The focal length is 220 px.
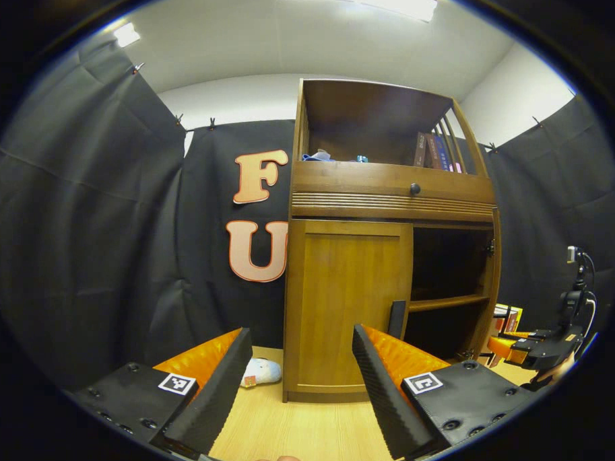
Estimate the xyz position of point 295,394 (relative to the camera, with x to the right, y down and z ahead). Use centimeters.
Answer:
(-2.5, 44.5, 37.4)

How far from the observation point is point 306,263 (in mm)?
400

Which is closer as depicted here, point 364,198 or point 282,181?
point 364,198

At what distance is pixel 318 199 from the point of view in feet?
1.36

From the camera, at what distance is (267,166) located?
0.94m

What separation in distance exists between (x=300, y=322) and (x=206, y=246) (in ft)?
2.19

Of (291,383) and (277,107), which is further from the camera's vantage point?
(277,107)

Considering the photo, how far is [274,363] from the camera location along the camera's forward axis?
1.868 ft

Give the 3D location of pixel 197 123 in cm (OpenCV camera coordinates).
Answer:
(-66.9, -74.7, 104.0)

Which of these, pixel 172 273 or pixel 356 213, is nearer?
pixel 356 213

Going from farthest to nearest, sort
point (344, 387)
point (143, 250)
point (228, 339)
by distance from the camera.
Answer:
point (143, 250)
point (344, 387)
point (228, 339)

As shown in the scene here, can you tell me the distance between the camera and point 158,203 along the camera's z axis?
0.77 m

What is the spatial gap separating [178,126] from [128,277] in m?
0.87

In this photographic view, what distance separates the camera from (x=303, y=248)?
0.40m

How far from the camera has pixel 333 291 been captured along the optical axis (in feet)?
1.29

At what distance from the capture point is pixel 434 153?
1.961ft

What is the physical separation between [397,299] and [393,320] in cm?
5.1

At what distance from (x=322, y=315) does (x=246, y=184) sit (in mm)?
742

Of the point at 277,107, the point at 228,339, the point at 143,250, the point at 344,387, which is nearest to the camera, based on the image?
the point at 228,339

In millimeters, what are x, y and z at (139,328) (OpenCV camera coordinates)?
(-656, 440, 569)

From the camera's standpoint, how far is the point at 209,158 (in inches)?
36.69

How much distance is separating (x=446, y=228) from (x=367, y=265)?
20.1 centimetres

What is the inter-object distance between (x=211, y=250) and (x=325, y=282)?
65.6 centimetres
